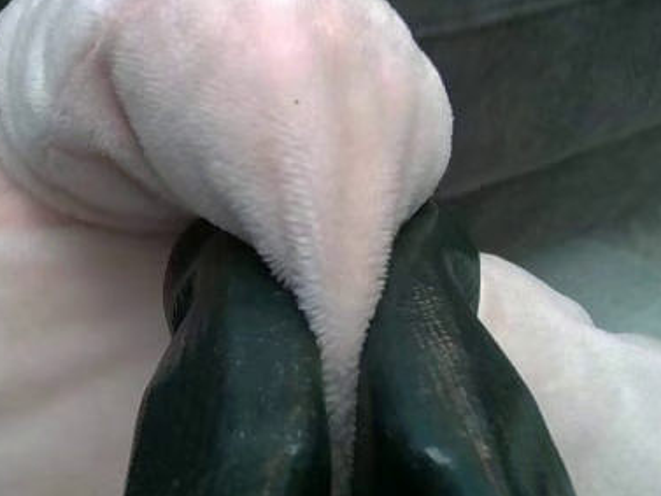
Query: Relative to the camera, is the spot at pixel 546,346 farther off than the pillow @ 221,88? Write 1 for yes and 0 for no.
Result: 1
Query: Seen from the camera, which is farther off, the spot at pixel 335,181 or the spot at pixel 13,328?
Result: spot at pixel 13,328
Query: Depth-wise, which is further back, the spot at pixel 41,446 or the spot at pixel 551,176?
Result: spot at pixel 551,176
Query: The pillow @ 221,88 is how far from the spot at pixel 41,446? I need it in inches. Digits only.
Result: 2.9
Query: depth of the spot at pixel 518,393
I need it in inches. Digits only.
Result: 2.5
